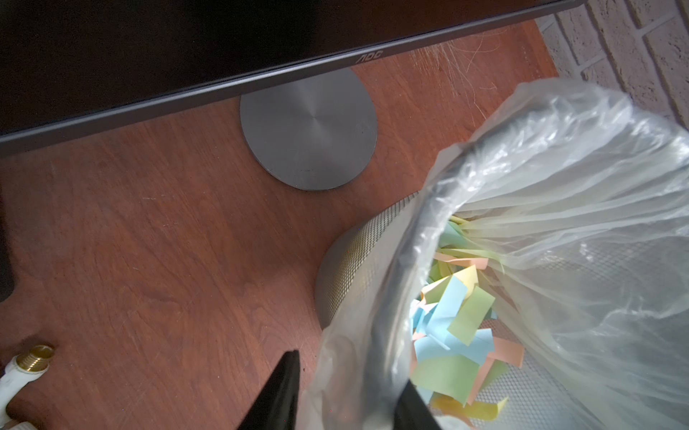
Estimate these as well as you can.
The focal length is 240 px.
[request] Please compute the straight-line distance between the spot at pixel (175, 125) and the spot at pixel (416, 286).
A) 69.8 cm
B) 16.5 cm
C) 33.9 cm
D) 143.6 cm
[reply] C
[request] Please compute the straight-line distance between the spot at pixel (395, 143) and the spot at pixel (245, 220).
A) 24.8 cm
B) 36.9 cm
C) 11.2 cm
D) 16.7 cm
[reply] A
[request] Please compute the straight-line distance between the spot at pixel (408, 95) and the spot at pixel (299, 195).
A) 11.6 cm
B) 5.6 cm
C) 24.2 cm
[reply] C
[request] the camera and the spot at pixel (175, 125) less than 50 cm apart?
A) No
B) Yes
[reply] B
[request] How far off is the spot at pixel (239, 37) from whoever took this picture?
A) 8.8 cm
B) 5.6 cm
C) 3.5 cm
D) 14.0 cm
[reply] D
